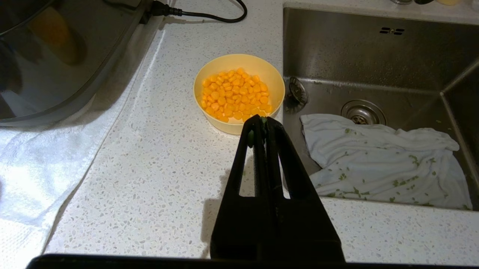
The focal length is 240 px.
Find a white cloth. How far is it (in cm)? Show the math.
Pixel: (384, 164)
Endpoints: (310, 153), (460, 168)
Span in pixels = √((460 − 310)² + (168 − 153)²) = 151 px
Physical span ≈ 36.0 cm
Depth = focal length × physical span / span in pixels = 240 × 36.0 / 151 = 57.2 cm
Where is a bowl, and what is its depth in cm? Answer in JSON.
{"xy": [255, 65], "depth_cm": 33.8}
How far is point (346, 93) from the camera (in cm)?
63.7
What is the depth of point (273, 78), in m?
0.335
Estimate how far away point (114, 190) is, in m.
0.321
